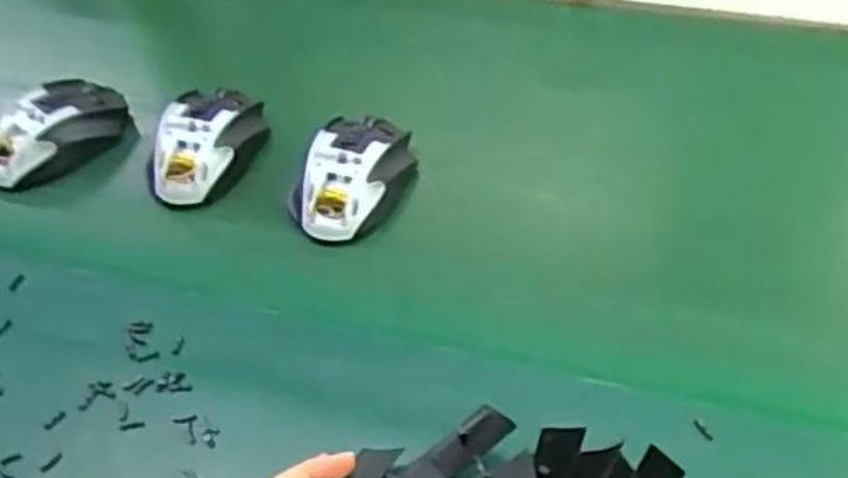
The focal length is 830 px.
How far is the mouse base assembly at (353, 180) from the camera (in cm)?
60.8
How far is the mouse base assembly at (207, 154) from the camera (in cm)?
64.0
